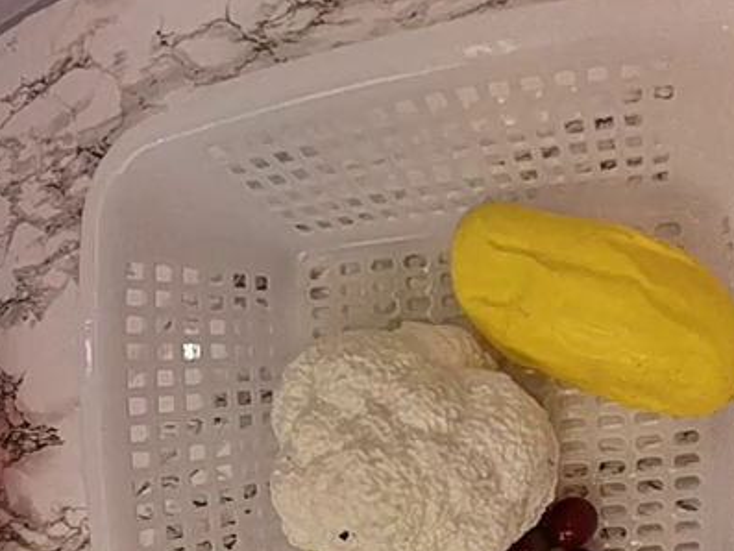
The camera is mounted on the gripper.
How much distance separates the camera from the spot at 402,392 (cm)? 21.2 cm.
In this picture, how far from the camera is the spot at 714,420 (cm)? 22.7 cm.
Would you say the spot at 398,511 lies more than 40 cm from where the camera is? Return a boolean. False
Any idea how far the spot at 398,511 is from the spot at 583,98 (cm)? 14.5 cm.
